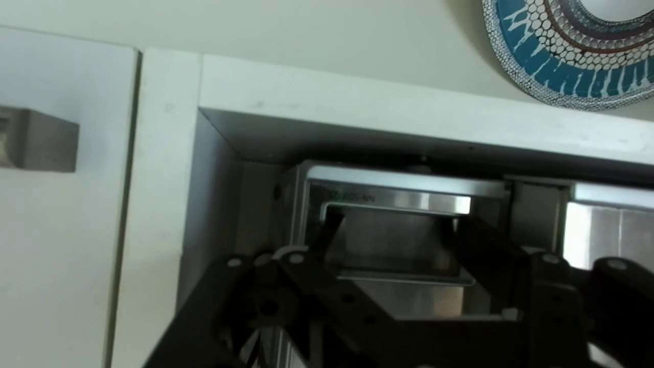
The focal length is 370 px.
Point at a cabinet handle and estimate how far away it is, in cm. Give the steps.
Pixel: (46, 138)
Edge pixels: (34, 170), (40, 112)
Size in the image = sqrt((40 - 34)^2 + (170 - 112)^2) = 58 px
True size ≈ 1.6 cm
Distance = focal length * true size / size in the image = 370 * 1.6 / 58 = 10.2 cm
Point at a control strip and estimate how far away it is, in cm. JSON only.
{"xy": [388, 196], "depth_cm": 15.5}
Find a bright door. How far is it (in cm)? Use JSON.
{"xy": [618, 230], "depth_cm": 15.0}
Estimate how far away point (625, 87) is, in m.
0.579
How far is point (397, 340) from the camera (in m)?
0.077
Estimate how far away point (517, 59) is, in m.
0.545
